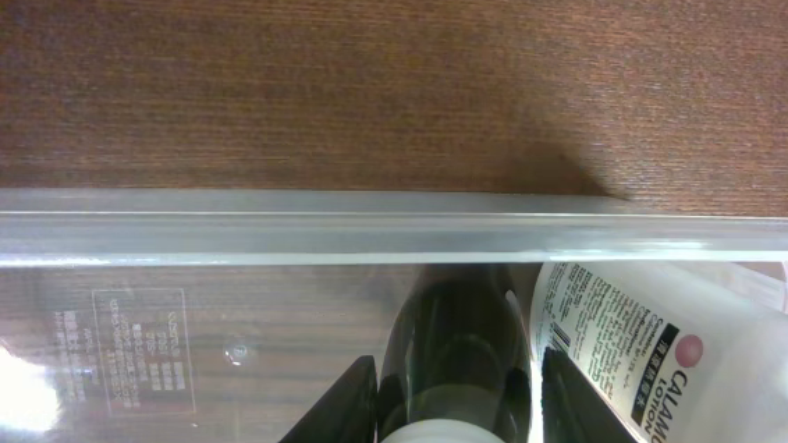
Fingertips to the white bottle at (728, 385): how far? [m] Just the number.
0.054
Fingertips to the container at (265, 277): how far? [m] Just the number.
0.094
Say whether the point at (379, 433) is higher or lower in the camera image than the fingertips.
lower
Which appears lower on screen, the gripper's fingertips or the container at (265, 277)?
the gripper's fingertips
